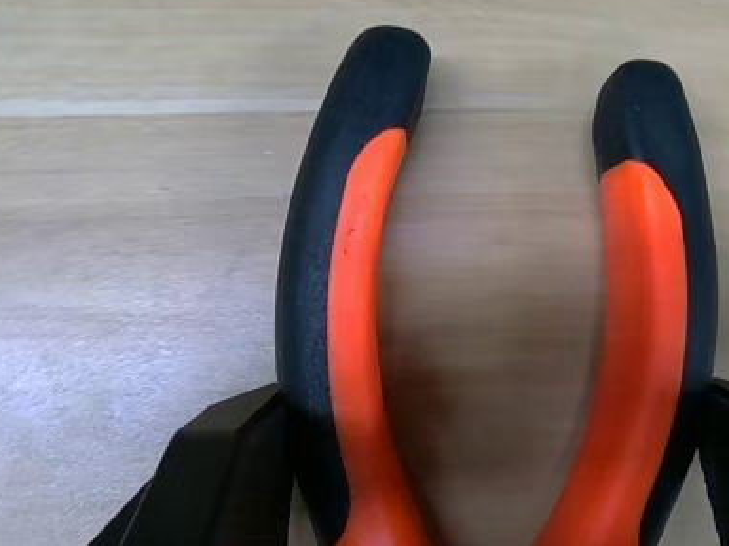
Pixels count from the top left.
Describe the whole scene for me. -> A hand tool with two curved orange and black handles, likely pliers, sits over a pale wood-look surface with its handles spread apart. Black gripper fingers come in from the lower left and the right edge, next to the handles. Light reflects off the surface on the left side.
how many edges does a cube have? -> A cube has 12 edges.
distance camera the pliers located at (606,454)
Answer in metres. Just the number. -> 0.091
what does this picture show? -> It shows a close-up of the orange and black handles of a plier-like tool between black gripper fingers, over a light wood-look surface.
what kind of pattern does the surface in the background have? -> Streaky wood grain
